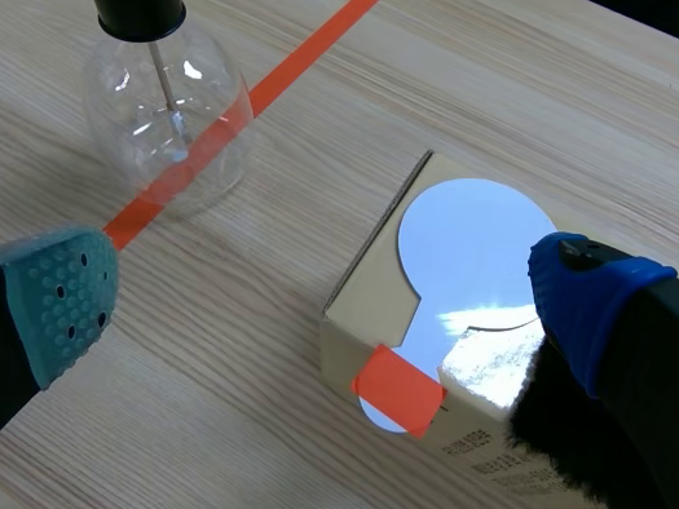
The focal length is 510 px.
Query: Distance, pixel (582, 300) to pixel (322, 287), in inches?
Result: Approx. 8.8 in
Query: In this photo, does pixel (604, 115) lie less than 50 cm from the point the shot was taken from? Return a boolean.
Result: True
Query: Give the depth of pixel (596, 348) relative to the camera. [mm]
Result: Approx. 90 mm
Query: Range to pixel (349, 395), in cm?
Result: Approx. 27.3 cm
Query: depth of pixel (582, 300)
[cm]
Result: Approx. 9.5 cm
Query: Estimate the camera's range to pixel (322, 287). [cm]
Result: Approx. 31.2 cm
